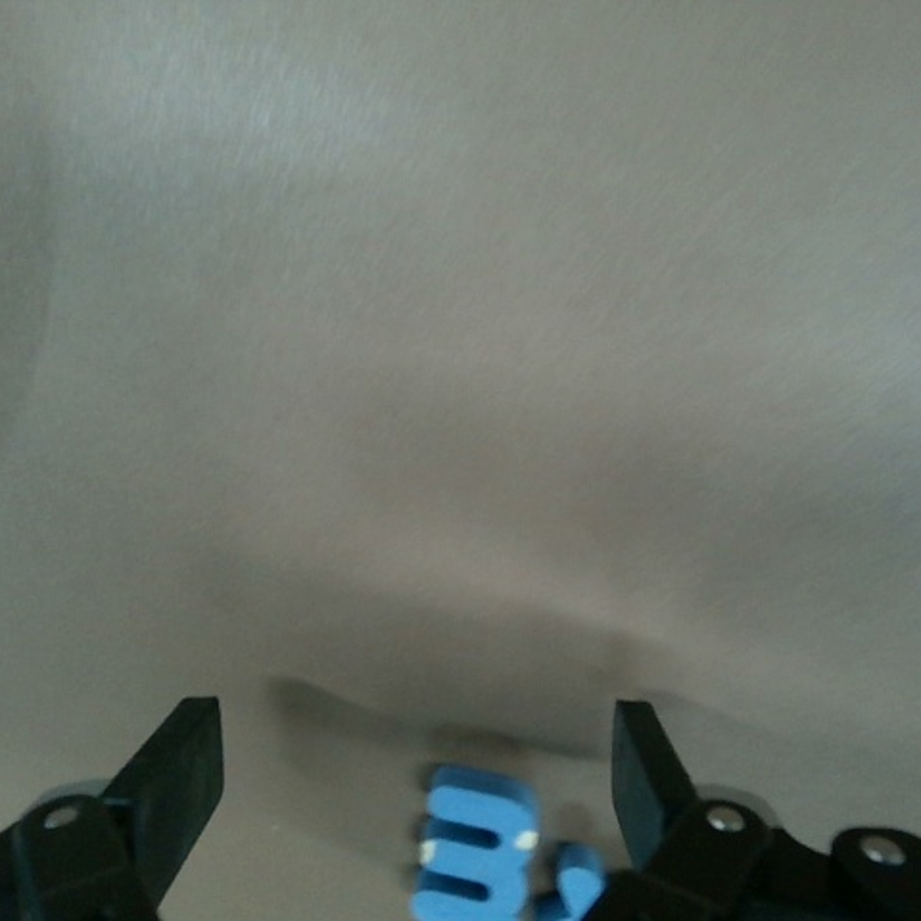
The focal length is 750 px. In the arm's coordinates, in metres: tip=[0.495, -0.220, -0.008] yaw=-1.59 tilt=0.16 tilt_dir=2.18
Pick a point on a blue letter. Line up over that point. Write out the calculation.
Blue letter: pixel (474, 866)
Where the gripper would land: (416, 748)
Error right in the picture ≈ 0.014 m
Error up in the picture ≈ -0.023 m
Picture right, in the arm's axes = (cos(yaw), sin(yaw)) = (cos(-1.59), sin(-1.59)) = (-0.019, -1.000)
Picture up, in the arm's axes = (-sin(yaw), cos(yaw)) = (1.000, -0.019)
Move = error right * picture right + error up * picture up = 0.014 * (-0.019, -1.000) + (-0.023) * (1.000, -0.019) = (-0.023, -0.014) m
New position = tip + move = (0.495, -0.220) + (-0.023, -0.014) = (0.472, -0.234) m
Distance to move = sqrt((-0.023)^2 + (-0.014)^2) = 0.027 m
Already lined up (within 0.02 m)? 0.027 >= 0.02, so no
